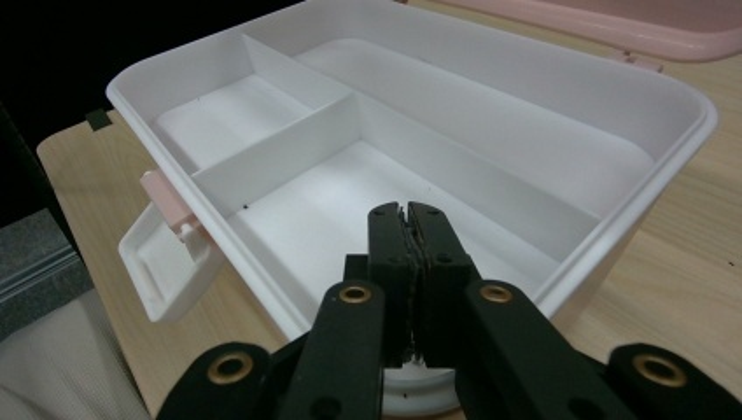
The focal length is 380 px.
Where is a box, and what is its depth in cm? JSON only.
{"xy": [349, 105], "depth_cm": 16.0}
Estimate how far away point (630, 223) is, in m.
0.095
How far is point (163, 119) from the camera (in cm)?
20.3
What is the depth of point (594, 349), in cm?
20.1
